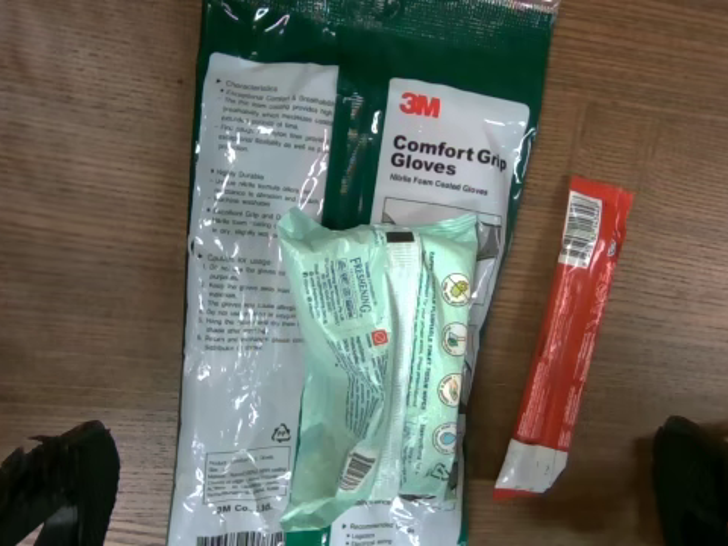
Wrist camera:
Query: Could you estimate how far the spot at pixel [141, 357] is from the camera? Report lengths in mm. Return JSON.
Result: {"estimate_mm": 219}
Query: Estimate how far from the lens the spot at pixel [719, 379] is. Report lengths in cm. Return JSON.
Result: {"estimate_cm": 23.6}
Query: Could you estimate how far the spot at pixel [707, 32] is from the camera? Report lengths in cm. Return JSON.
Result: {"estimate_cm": 21.4}
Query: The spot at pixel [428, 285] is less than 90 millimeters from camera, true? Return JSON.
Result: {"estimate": false}
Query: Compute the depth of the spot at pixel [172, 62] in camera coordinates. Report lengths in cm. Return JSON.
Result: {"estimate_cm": 20.4}
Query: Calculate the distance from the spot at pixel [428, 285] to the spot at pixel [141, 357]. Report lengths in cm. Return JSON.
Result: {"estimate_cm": 12.9}
